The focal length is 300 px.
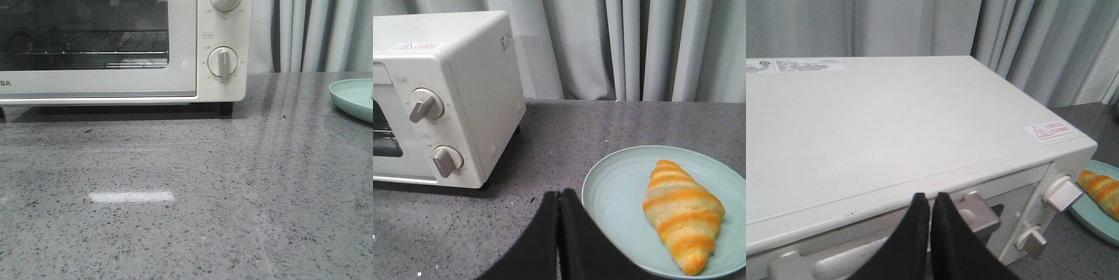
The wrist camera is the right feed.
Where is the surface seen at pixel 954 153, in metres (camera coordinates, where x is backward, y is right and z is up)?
(-0.211, 0.015, -0.009)

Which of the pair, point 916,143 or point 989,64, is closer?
point 916,143

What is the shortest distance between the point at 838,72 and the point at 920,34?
0.774 feet

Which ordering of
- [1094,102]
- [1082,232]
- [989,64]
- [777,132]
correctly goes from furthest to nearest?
[1094,102] > [989,64] > [1082,232] > [777,132]

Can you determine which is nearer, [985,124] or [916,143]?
[916,143]

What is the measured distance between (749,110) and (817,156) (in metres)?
0.068

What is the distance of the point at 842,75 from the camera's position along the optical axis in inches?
10.62

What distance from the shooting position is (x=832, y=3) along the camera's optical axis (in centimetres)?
40.6

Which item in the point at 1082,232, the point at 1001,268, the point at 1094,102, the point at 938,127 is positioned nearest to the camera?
the point at 1001,268

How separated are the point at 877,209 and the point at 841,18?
0.350 meters

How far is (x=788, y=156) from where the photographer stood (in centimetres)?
17.9

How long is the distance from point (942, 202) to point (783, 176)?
10.7 cm

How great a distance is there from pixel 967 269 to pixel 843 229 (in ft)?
0.356

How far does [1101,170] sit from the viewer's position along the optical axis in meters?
0.556

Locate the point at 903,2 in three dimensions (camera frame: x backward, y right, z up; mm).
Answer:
(-434, -43, 199)

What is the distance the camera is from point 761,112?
20.8 centimetres

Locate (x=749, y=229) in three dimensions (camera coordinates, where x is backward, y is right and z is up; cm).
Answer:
(-14.1, -8.4, -4.1)

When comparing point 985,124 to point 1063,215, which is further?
point 1063,215

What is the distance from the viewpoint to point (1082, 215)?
1.471 feet

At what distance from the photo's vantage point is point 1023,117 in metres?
0.267

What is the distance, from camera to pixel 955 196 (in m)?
0.199

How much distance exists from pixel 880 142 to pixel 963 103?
0.310 feet

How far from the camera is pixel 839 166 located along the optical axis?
18.0 centimetres
